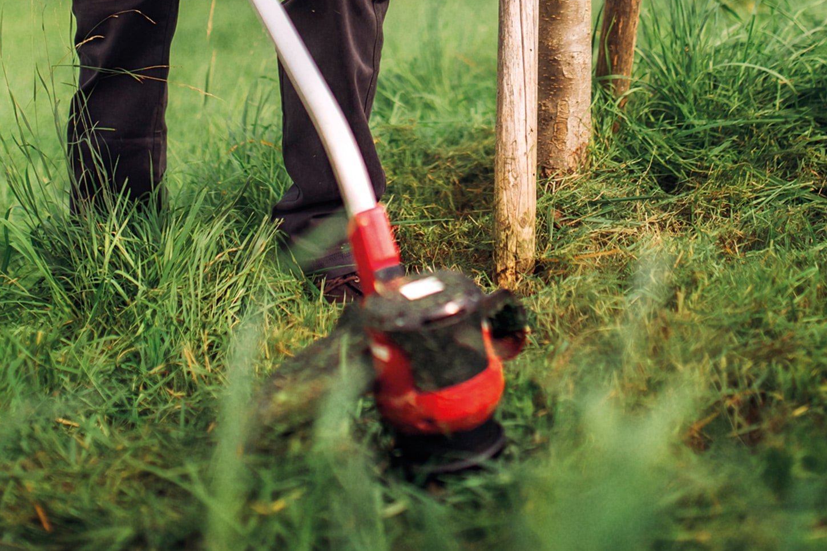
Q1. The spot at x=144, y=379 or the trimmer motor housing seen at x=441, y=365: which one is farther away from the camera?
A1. The more distant is the spot at x=144, y=379.

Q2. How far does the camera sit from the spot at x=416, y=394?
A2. Looks like 84.5 centimetres.

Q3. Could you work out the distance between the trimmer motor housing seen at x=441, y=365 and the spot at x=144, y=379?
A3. Approximately 46.2 centimetres.

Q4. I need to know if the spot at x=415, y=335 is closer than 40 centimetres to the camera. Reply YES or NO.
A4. NO

